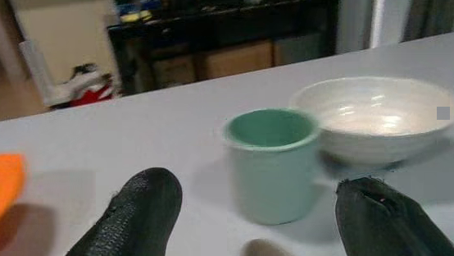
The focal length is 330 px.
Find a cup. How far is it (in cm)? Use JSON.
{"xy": [282, 199], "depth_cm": 27.2}
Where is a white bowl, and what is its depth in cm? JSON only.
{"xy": [377, 120], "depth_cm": 38.8}
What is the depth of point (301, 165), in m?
0.26
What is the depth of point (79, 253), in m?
0.06
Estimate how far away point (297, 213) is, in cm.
28.8
